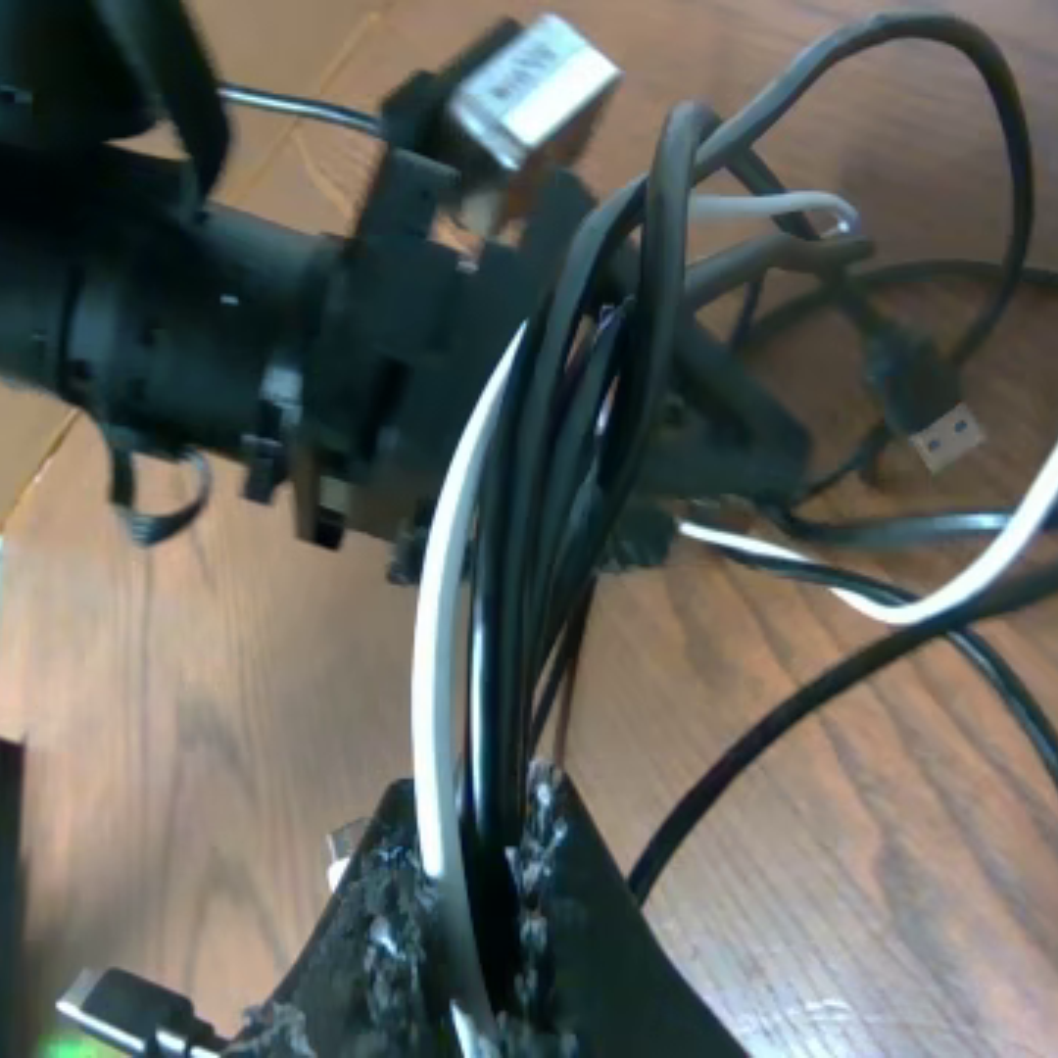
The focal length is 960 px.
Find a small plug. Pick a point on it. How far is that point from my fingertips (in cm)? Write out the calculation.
Where the fingertips would meet: pixel (451, 875), depth: about 9.5 cm
Small plug: pixel (909, 371), depth: about 25.7 cm
Ahead = object depth - fingertip depth = 25.7 - 9.5 = 16.2 cm
Right of the fingertips: about 12.4 cm
Down from the fingertips: about -7.6 cm
Straight-line distance = sqrt(ahead^2 + right^2 + down^2) = sqrt(16.2^2 + 12.4^2 + (-7.6)^2) = 21.8 cm
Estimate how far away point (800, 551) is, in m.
0.262
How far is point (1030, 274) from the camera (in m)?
0.247
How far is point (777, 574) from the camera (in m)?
0.264
